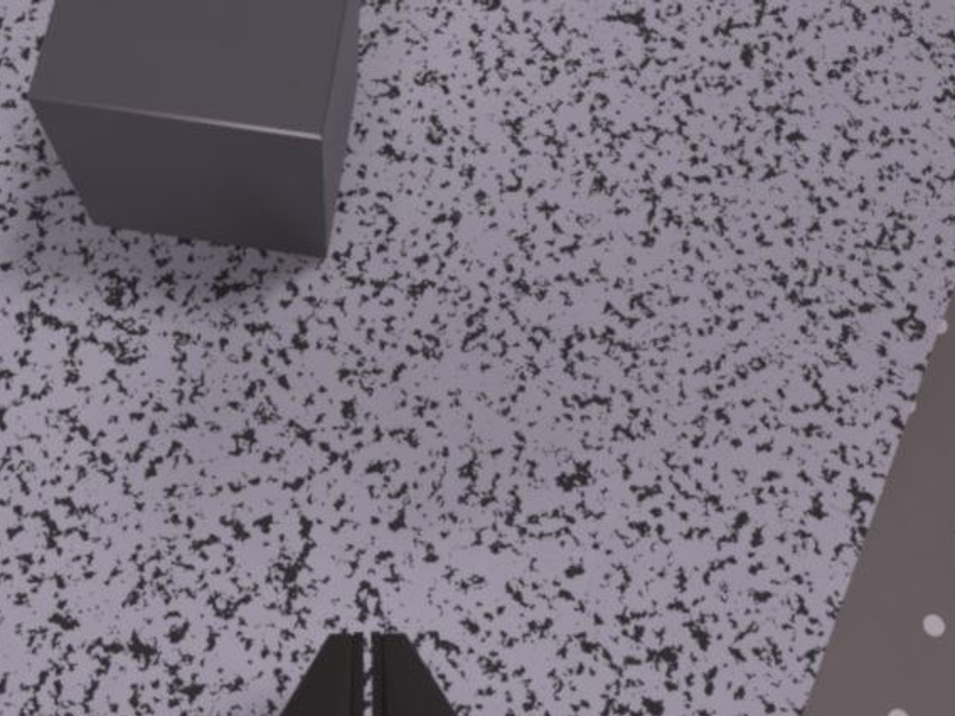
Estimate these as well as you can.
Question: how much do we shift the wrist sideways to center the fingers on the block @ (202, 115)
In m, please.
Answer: Left by 0.028 m

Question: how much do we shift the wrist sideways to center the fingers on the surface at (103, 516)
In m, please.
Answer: Left by 0.051 m

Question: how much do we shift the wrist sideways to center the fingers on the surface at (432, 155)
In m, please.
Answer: Right by 0.014 m

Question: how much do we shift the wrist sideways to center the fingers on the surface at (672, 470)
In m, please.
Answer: Right by 0.061 m

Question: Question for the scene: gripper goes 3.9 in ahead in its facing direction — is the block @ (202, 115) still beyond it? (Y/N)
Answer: N

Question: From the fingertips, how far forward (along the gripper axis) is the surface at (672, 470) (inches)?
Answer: Roughly 1.9 in

